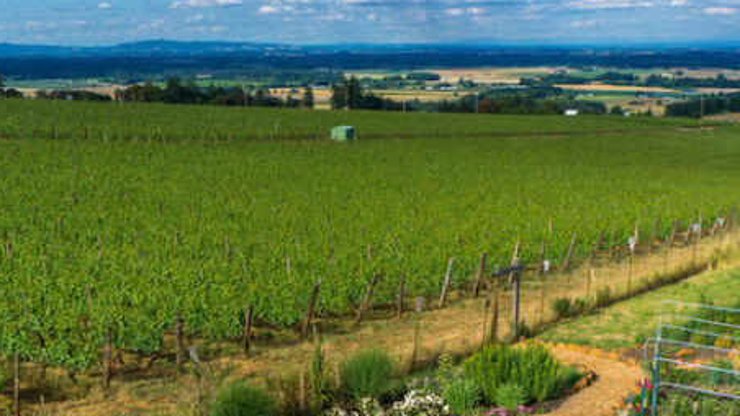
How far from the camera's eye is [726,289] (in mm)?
21958

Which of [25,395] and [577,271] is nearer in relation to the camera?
[25,395]

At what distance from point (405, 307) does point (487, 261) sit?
4.70 m

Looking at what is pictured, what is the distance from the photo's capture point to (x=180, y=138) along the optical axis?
62145 millimetres

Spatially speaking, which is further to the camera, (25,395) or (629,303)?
(629,303)

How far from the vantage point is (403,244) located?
85.1 feet

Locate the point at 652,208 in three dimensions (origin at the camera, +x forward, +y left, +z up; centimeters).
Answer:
(3607, -1344, -6)

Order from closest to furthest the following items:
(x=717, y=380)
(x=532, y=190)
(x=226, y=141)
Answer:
(x=717, y=380)
(x=532, y=190)
(x=226, y=141)

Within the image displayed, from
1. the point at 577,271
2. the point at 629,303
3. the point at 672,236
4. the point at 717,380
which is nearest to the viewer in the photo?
the point at 717,380

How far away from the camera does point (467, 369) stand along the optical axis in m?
12.8

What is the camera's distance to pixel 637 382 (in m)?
13.5

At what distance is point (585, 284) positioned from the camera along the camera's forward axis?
23363 mm

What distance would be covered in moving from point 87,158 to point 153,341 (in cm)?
3511

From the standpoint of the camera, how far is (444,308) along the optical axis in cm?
2053

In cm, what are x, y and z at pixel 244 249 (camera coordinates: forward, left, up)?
(2416, 404, -135)

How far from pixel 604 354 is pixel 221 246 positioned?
13727 millimetres

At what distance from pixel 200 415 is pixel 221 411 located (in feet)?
2.30

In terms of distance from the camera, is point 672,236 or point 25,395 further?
point 672,236

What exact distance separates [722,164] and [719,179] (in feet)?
46.6

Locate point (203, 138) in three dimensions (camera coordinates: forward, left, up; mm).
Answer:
(63455, 13993, 5816)

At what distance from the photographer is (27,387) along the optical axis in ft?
45.6

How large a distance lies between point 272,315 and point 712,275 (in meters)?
14.9

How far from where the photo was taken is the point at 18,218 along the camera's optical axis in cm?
2734
